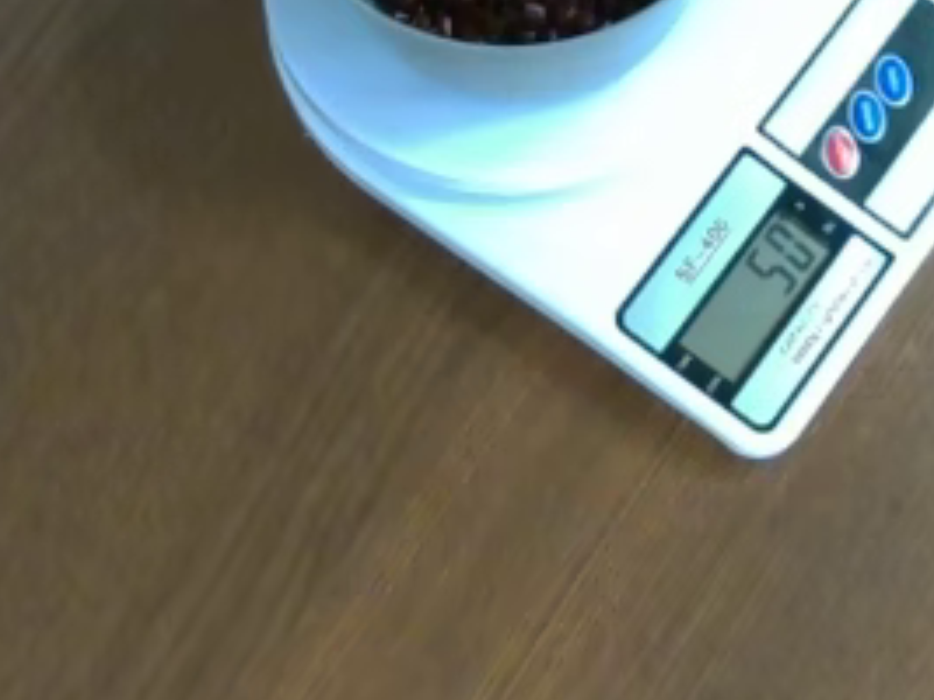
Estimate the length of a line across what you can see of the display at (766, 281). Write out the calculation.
Actual size ~ 5.0 cm
Edges: (707, 361), (805, 229)
Size in the image = sqrt((805 - 707)**2 + (361 - 229)**2) = 164 px
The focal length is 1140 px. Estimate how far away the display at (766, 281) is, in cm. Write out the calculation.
Depth = focal length * actual size / size in the image = 1140 * 5.0 / 164 = 34.8 cm
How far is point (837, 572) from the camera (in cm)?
33.2
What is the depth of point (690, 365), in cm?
32.5
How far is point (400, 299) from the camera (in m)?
0.350
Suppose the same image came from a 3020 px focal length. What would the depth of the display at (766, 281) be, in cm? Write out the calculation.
Depth = focal length * actual size / size in the image = 3020 * 5.0 / 164 = 92.1 cm
